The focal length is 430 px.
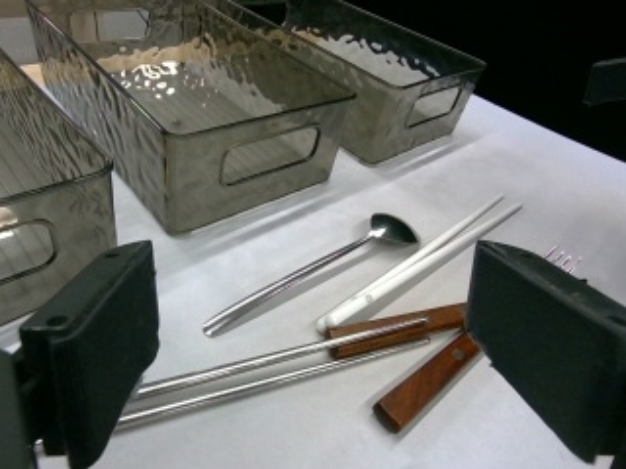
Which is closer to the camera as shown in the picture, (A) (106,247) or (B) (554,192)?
(A) (106,247)

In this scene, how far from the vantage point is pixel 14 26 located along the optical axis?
15.62 inches

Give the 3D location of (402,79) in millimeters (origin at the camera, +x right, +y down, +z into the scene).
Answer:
(102, -180, 499)

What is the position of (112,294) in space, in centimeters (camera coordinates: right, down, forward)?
(-3.5, 1.0, 7.2)

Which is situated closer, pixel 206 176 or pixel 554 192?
pixel 206 176

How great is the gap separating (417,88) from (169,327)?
0.891 feet

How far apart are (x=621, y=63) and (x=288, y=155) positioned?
0.773 ft

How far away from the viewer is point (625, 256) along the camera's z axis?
0.369 m

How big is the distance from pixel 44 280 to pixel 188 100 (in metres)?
0.260

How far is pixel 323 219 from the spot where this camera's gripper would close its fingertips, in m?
0.208

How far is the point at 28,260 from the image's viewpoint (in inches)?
9.04

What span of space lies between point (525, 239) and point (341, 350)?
0.211m

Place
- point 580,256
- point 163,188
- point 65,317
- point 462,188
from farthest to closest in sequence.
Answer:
point 462,188 > point 580,256 > point 163,188 > point 65,317

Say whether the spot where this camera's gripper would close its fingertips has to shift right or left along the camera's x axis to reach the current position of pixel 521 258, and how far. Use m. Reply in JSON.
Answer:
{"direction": "right", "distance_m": 0.035}

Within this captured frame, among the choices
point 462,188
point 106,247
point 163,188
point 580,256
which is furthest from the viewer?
point 462,188

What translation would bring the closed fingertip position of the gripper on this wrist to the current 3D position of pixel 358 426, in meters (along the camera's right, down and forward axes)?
(0.021, 0.086, 0.093)

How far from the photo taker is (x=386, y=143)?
38.1 cm

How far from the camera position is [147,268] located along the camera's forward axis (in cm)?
8.9

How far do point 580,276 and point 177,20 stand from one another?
1.461 feet

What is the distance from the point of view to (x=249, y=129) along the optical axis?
0.835 feet

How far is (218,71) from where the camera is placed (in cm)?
42.9

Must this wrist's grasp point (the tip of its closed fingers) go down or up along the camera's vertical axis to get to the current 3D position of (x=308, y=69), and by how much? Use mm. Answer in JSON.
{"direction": "up", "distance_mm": 139}

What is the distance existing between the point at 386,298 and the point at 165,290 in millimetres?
137

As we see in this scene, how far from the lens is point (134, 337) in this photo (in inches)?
3.23

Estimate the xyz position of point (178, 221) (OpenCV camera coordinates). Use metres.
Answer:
(-0.086, -0.008, 0.265)

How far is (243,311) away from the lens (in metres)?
0.241

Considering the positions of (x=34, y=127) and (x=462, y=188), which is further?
(x=462, y=188)
